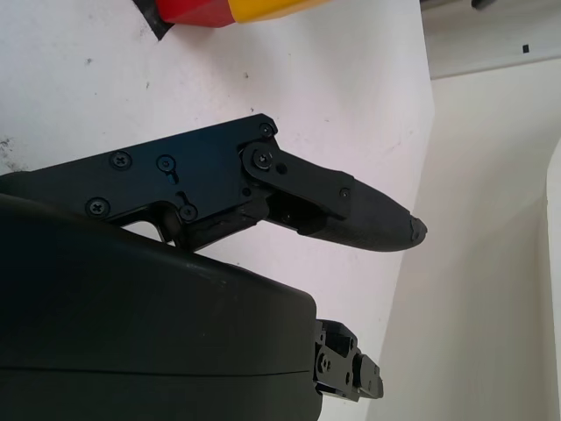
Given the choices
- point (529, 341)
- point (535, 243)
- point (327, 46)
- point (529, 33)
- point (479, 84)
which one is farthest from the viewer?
point (529, 33)

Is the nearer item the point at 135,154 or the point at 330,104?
the point at 135,154

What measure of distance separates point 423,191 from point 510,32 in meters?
1.277

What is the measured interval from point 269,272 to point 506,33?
1.920 meters

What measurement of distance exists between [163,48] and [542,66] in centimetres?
149.9

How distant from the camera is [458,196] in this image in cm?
88.3

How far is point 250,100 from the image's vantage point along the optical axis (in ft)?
0.896

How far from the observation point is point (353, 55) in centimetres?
45.3

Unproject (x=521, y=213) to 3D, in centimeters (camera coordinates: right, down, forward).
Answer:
(56.3, 0.5, 82.4)

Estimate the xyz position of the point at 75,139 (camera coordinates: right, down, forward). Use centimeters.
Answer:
(-10.1, -3.4, 16.2)

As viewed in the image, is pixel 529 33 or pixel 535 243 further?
pixel 529 33

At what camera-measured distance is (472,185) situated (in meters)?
0.905

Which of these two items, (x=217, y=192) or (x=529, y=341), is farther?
(x=529, y=341)

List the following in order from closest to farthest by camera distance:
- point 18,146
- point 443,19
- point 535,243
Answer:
point 18,146
point 535,243
point 443,19

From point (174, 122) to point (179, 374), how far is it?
0.178m

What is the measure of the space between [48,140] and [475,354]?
2.412ft

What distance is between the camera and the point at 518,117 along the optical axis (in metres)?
1.068

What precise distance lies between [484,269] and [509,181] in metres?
0.297

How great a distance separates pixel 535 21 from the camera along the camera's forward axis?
1.628 meters

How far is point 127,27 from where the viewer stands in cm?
18.1

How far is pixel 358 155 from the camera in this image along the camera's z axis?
1.568 ft

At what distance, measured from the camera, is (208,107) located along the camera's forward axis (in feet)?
0.768

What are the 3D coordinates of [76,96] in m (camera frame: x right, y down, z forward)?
(-0.100, -0.054, 0.161)
